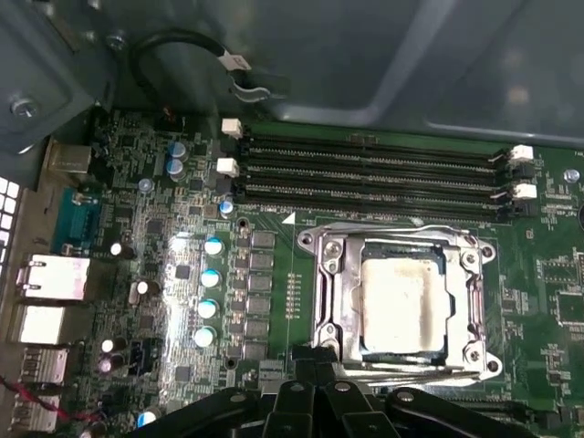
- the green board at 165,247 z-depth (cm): 18
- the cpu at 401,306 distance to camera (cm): 17
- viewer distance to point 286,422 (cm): 9
